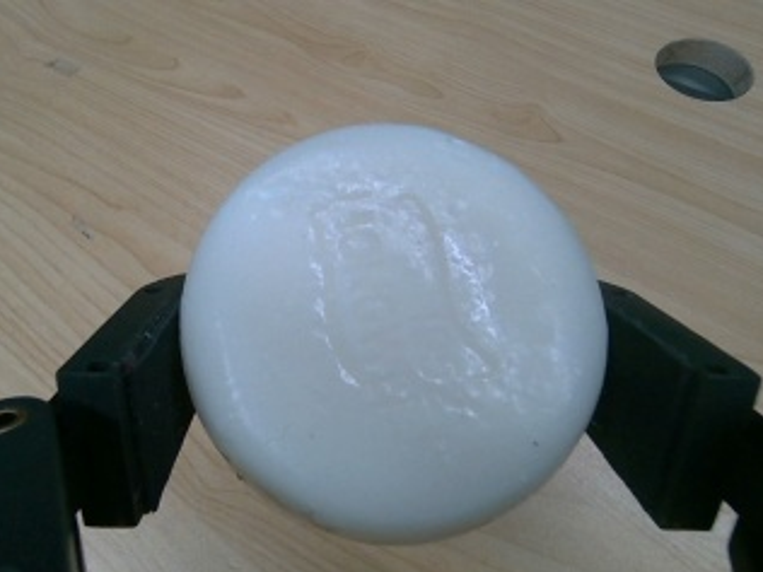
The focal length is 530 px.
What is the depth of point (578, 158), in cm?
26.4
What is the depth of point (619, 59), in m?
0.295
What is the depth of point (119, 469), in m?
0.069
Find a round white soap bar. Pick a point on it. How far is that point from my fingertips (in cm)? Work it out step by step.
Where the fingertips would meet: at (376, 320), depth ~ 11.2 cm
Round white soap bar: at (394, 319), depth ~ 7.3 cm
Ahead = object depth - fingertip depth = 7.3 - 11.2 = -3.9 cm
Right of the fingertips ~ 0.0 cm
Down from the fingertips ~ -0.2 cm
Straight-line distance = sqrt(ahead**2 + right**2 + down**2) = sqrt((-3.9)**2 + 0.0**2 + (-0.2)**2) = 3.9 cm
